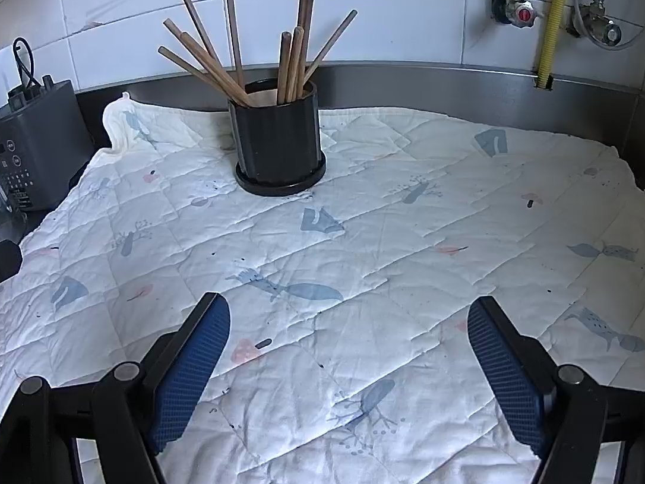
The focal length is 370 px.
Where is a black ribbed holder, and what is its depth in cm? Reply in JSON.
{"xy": [277, 139], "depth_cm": 38.8}
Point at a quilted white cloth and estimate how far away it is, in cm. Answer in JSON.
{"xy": [349, 426], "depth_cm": 20.4}
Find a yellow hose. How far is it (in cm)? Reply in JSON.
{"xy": [544, 54], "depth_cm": 43.3}
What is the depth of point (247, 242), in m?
0.36
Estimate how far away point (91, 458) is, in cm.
16.1
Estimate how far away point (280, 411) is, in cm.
21.3
